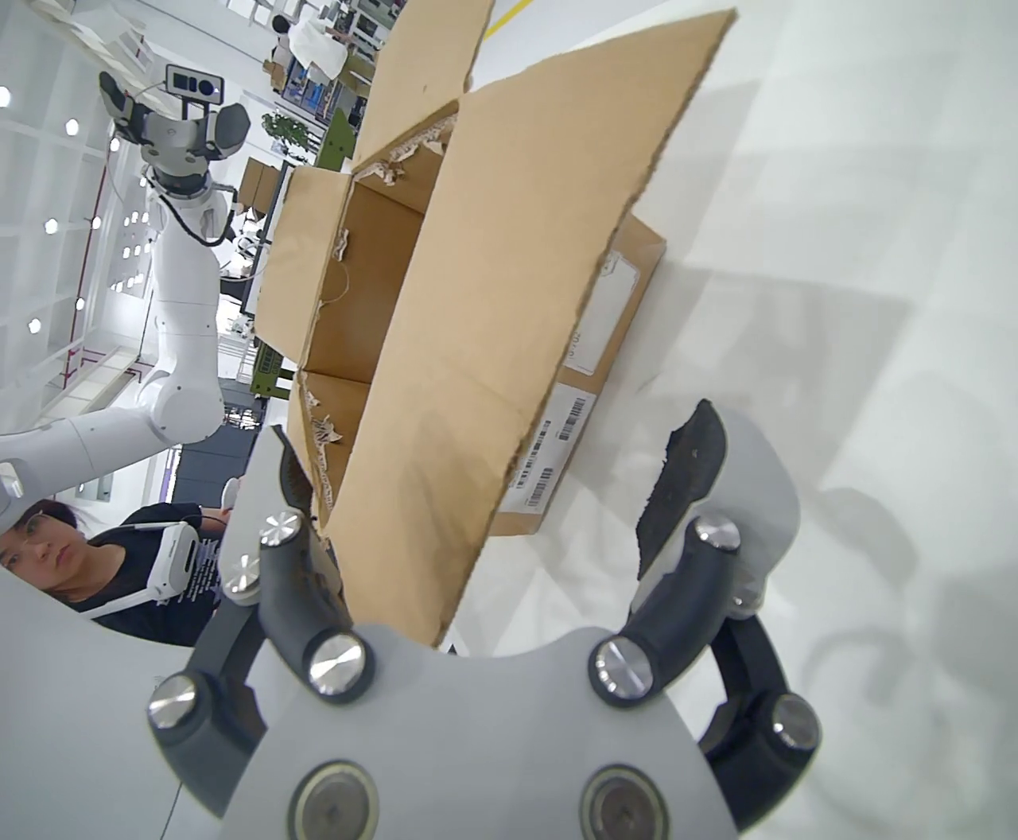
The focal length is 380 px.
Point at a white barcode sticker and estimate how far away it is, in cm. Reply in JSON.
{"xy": [557, 447], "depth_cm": 27.3}
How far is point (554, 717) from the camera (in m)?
0.052
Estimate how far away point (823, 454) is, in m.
0.159
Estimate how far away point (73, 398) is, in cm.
473.1
